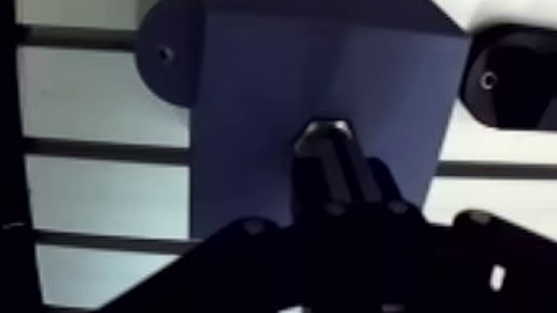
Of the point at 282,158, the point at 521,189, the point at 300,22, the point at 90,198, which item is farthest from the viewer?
the point at 521,189

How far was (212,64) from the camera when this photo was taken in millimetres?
163

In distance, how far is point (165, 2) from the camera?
21.8cm

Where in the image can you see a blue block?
(321, 62)

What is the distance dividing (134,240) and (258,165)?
0.125m

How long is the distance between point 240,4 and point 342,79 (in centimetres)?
3.5

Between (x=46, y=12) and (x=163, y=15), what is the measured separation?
0.046m

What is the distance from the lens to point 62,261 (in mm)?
284

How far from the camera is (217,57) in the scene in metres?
0.163

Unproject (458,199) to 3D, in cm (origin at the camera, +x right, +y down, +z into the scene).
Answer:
(8.6, 2.1, 29.0)

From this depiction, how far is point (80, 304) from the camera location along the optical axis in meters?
0.299

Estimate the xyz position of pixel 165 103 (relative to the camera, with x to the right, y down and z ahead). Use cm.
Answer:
(-4.5, -2.1, 24.7)

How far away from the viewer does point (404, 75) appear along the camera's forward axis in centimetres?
17.2

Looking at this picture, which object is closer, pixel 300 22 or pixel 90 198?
pixel 300 22

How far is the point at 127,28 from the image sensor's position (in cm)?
22.8

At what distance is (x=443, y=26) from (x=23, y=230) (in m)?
0.205

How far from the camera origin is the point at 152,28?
0.722 feet

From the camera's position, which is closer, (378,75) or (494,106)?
(378,75)
